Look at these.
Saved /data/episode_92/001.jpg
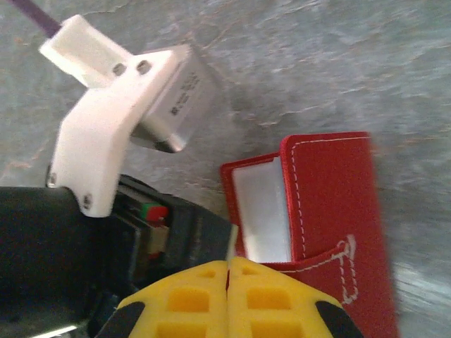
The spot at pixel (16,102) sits 13.5 inches from the camera.
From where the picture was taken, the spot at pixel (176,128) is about 4.6 inches away.
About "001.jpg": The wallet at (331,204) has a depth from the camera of 4.6 inches.
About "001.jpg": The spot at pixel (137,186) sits 5.1 inches from the camera.
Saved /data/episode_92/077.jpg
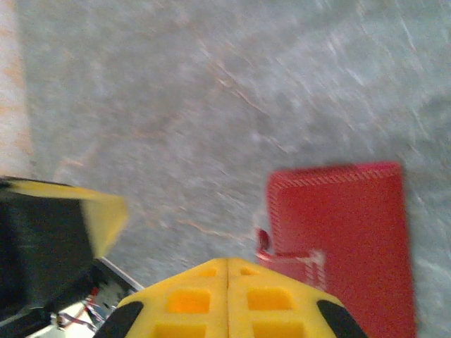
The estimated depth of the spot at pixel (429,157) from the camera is 5.6 inches.
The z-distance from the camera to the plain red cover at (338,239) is 5.5 inches.
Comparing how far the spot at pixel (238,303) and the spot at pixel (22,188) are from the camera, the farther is the spot at pixel (22,188).
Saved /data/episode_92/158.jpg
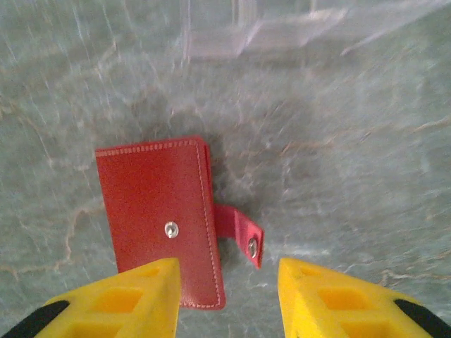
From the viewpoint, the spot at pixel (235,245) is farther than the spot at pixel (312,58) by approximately 1.2 inches.
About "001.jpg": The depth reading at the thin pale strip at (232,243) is 5.9 inches.
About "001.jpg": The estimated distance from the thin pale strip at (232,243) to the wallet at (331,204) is 2.3 inches.
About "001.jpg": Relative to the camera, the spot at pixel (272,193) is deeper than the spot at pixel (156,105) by 2.2 inches.
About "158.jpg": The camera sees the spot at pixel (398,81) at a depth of 5.9 inches.
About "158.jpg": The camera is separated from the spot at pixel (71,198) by 8.0 inches.
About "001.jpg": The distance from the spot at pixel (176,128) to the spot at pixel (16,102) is 13.4 inches.
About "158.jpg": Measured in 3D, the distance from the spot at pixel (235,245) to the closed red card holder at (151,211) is 2.4 inches.
